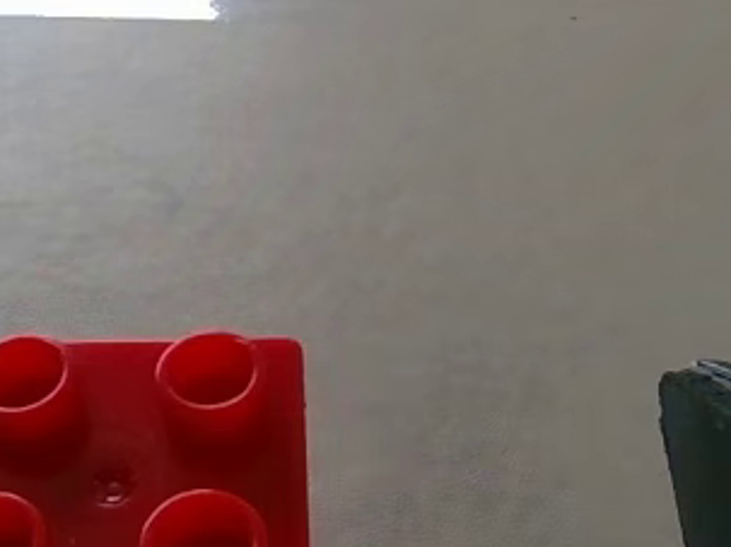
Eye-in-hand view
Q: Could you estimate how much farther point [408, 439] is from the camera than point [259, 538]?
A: 6.1 cm.
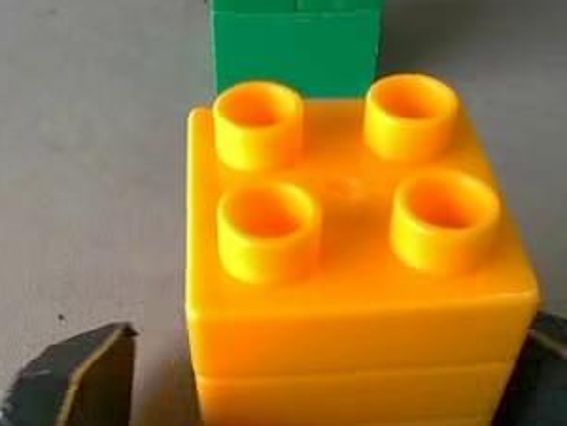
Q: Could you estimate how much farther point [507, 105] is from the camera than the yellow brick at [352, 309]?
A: 7.4 cm.
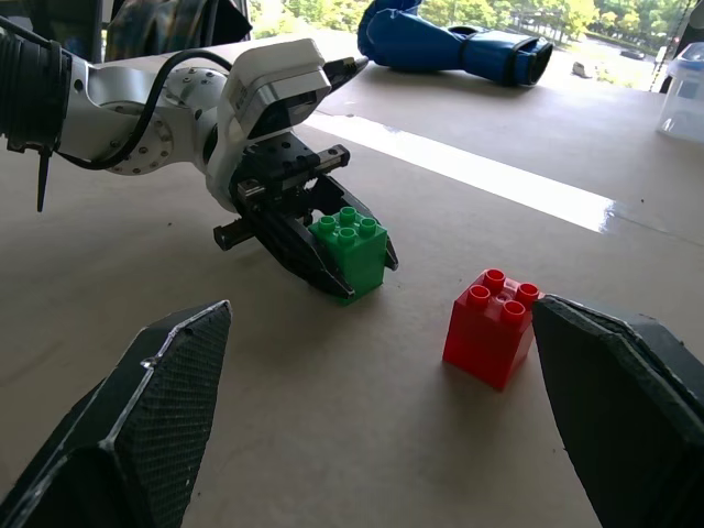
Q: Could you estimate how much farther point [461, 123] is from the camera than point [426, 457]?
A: 32.0 cm.
